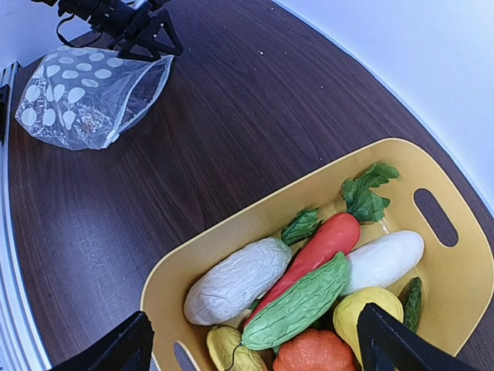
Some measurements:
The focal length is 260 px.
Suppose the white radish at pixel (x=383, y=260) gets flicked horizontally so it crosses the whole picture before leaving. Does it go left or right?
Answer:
left
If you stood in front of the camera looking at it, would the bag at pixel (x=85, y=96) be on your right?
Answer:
yes
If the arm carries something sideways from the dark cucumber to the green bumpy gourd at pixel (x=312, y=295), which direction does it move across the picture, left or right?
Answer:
left
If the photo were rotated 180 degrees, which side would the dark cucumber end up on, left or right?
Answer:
left
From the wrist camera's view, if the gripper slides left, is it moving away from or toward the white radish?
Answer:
away from
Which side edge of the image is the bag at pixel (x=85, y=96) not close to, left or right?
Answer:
right
